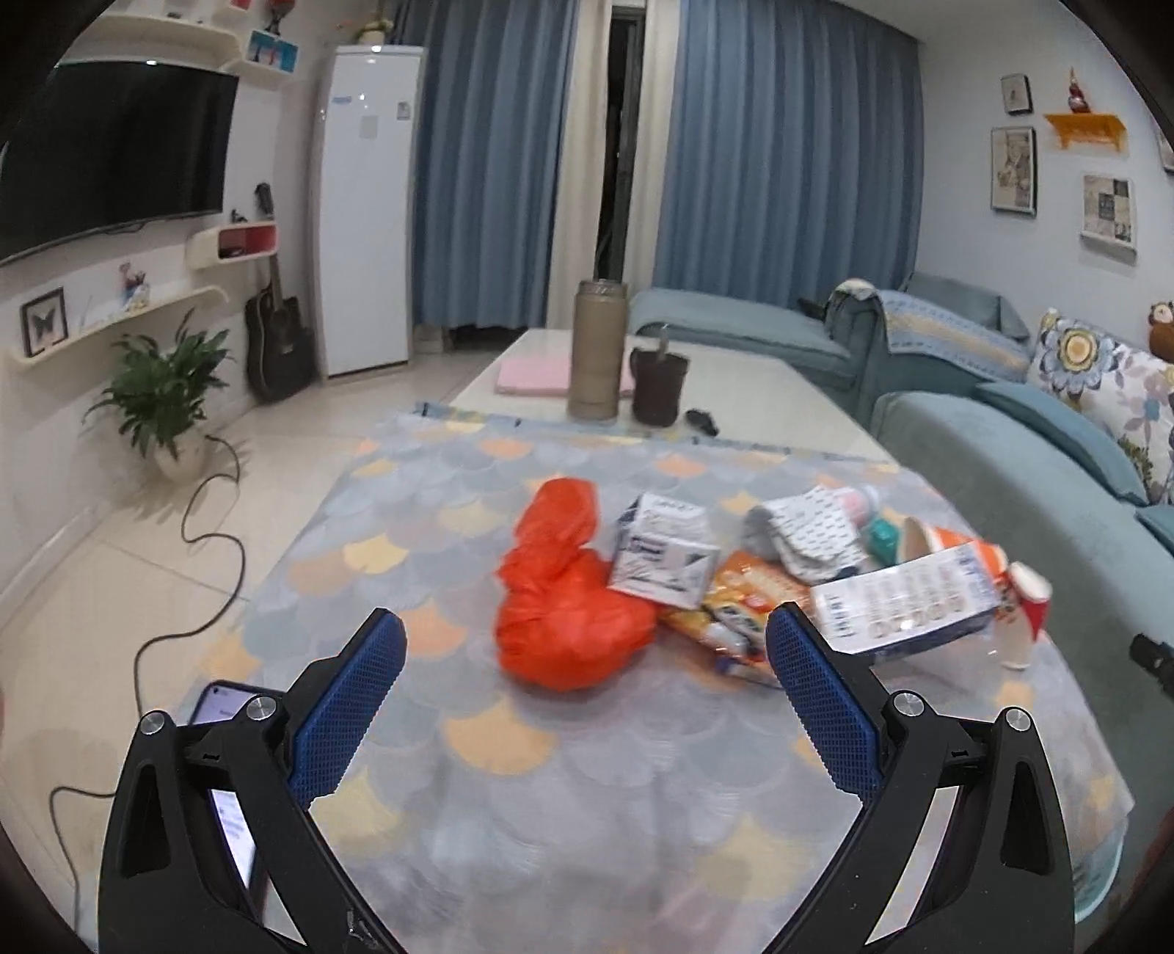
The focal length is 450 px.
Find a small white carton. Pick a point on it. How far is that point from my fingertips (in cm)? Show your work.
Where the fingertips would meet: pixel (585, 604), depth ≈ 13.1 cm
Small white carton: pixel (665, 551), depth ≈ 26.0 cm
Forward = object depth - fingertip depth = 26.0 - 13.1 = 12.9 cm
Right of the fingertips ≈ 4.6 cm
Down from the fingertips ≈ 0.3 cm
Straight-line distance = √(forward² + right² + down²) = √(12.9² + 4.6² + 0.3²) = 13.7 cm
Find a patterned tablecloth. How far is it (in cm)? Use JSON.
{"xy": [514, 771], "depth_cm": 19.0}
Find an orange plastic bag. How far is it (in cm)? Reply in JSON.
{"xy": [566, 588], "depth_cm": 24.5}
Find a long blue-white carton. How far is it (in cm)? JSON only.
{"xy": [910, 602], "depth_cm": 22.4}
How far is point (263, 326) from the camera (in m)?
1.509
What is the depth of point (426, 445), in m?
0.490
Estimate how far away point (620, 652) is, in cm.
22.4
